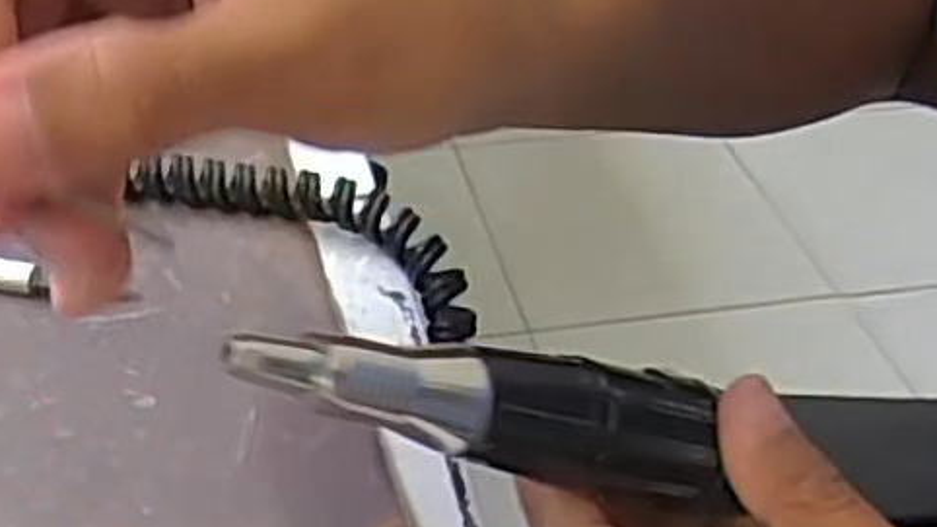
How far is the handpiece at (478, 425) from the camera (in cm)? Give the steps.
Opposite edges: (224, 359), (720, 448)
Physical size ≈ 9.5 cm
Apparent size = √((720 - 224)² + (448 - 359)²) = 504 px
Focal length ≈ 1210 px
Depth = focal length × physical size / apparent size = 1210 × 9.5 / 504 = 22.8 cm
